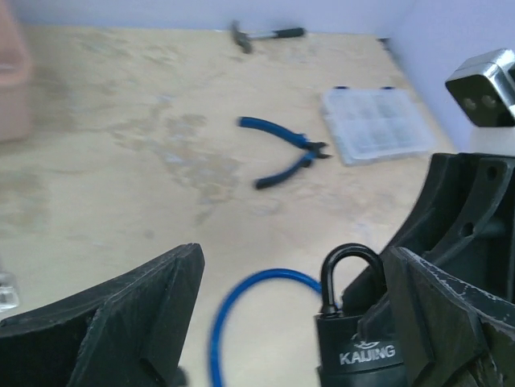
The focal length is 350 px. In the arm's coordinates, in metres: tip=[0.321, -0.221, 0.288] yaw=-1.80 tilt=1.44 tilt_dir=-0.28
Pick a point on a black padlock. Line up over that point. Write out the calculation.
Black padlock: pixel (361, 363)
Spot straight below the gripper: (191, 354)
Offset right in the image ~ 0.066 m
Offset up in the image ~ -0.031 m
Image right, in the arm's axes = (cos(yaw), sin(yaw)) = (cos(-1.80), sin(-1.80)) = (-0.227, -0.974)
Image up, in the arm's axes = (-sin(yaw), cos(yaw)) = (0.974, -0.227)
Move = offset right * image right + offset up * image up = 0.066 * (-0.227, -0.974) + (-0.031) * (0.974, -0.227) = (-0.045, -0.057) m
Target = tip + move = (0.321, -0.221) + (-0.045, -0.057) = (0.276, -0.278) m
Distance to move = sqrt((-0.045)**2 + (-0.057)**2) = 0.073 m
Lined up before the move (within 0.02 m)? 0.073 >= 0.02, so no
